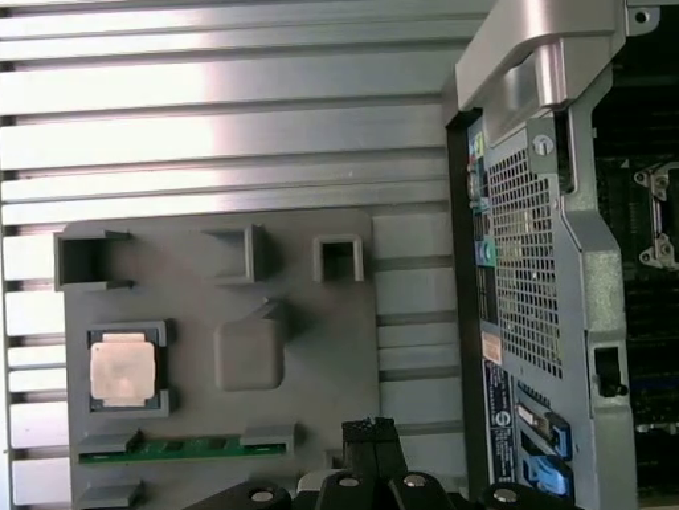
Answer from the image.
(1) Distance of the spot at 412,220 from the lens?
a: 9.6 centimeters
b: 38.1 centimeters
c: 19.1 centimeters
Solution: b: 38.1 centimeters
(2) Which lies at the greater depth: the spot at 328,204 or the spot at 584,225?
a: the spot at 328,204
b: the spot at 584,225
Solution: a: the spot at 328,204
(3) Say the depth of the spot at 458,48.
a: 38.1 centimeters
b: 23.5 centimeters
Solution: a: 38.1 centimeters
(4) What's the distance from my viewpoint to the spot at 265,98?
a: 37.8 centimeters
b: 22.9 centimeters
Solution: a: 37.8 centimeters
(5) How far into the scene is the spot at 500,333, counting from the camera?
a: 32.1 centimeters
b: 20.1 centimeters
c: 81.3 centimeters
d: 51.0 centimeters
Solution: a: 32.1 centimeters
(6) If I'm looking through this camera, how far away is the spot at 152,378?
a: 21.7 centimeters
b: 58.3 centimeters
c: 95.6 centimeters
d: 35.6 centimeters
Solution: d: 35.6 centimeters
